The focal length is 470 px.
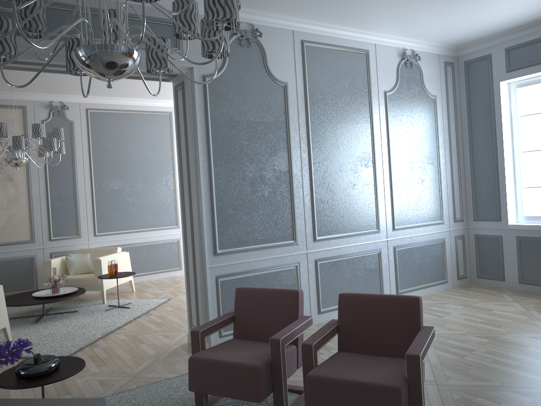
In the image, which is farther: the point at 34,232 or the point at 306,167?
the point at 34,232

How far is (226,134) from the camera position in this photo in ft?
12.5

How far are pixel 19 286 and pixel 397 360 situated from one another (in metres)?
5.53

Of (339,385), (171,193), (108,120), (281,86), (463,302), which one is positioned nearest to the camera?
(339,385)

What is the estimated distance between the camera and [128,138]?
7024 millimetres

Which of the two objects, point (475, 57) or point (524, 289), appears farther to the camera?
point (475, 57)

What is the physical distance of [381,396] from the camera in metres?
2.01

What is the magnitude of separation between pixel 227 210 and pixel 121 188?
12.0 feet

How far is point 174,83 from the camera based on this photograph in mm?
3880

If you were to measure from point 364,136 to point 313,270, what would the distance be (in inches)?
56.3

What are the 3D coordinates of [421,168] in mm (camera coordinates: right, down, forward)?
(1638, -281, 5087)

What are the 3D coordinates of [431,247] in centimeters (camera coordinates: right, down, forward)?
(177, 57, 514)

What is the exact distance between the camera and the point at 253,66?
398 centimetres

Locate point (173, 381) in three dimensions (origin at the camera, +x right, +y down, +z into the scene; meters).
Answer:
(-0.64, 1.24, 3.10)

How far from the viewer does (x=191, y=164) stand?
3.68 metres

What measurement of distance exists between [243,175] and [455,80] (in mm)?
3072

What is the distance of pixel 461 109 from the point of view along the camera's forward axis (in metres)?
5.48

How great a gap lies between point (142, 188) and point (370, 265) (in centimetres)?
392

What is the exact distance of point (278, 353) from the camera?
241 cm

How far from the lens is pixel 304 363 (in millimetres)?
2307

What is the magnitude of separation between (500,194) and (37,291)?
17.6 feet

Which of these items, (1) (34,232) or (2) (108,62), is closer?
(2) (108,62)

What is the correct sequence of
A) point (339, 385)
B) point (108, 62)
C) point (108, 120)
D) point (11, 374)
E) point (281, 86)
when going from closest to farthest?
1. point (108, 62)
2. point (339, 385)
3. point (11, 374)
4. point (281, 86)
5. point (108, 120)
